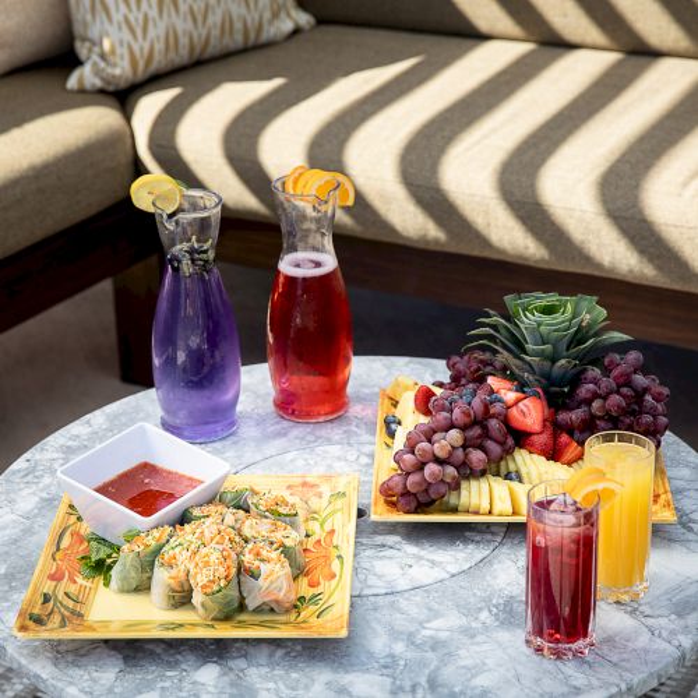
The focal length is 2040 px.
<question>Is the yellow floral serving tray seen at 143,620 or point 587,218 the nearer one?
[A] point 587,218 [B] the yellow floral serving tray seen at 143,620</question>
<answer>B</answer>
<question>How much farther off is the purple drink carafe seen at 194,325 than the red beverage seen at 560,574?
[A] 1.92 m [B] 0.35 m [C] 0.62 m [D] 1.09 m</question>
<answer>B</answer>
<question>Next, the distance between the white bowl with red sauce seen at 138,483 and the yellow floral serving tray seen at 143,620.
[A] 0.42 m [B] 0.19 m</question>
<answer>B</answer>
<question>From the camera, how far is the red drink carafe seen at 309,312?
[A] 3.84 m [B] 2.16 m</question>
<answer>B</answer>
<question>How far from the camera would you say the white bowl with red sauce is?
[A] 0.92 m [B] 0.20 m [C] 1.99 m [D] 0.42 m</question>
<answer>C</answer>
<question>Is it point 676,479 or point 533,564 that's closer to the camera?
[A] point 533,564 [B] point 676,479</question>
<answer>A</answer>
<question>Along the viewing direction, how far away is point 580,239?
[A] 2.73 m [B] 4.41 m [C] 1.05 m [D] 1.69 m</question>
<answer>A</answer>
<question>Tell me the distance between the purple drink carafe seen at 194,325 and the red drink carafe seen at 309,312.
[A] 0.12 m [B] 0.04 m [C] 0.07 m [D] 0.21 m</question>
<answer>A</answer>
